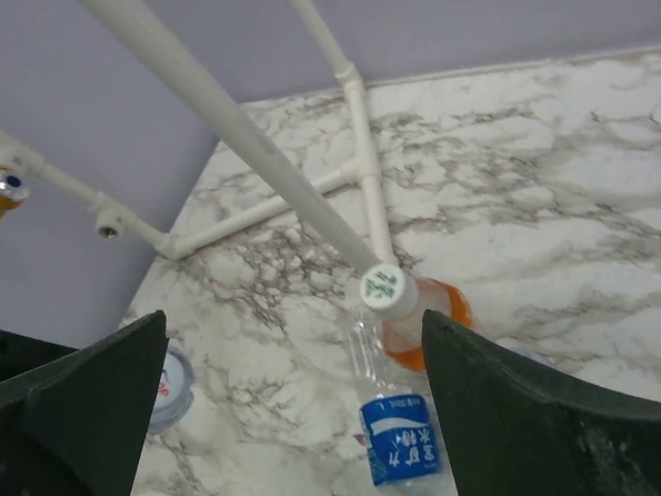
**how far is the horizontal pipe at (x=136, y=26) in front of gripper along the direction its pointing**
169mm

**How much further along its pointing direction must the tool tip go to reach the level of the white cap at (x=388, y=290)?**
68mm

**distance from fingertips to the blue label?**
271mm

**How far does the horizontal pipe at (x=136, y=26) sit to either side of the jaws?**
87mm to the left

